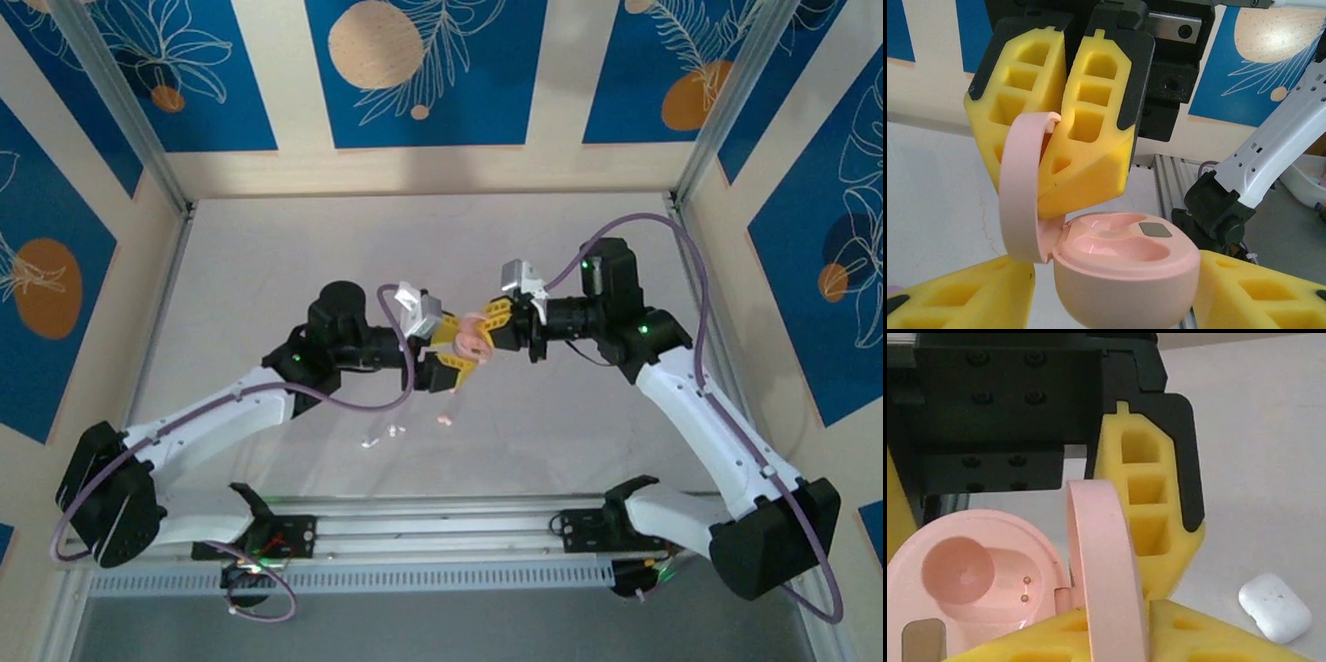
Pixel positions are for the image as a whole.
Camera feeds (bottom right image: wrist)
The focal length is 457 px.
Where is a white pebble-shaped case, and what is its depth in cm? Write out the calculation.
Position in the image: (1275, 607)
Edge pixels: (1256, 623), (1293, 593)
Span in the image = √((1293 − 1256)² + (623 − 593)²) = 48 px
Actual span ≈ 4.2 cm
Distance from the camera = focal length × actual span / span in the image = 457 × 4.2 / 48 = 40.0 cm
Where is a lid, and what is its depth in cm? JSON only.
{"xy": [1107, 588], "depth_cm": 6.8}
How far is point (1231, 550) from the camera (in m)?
0.455
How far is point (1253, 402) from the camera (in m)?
0.630
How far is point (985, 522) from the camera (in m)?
0.096
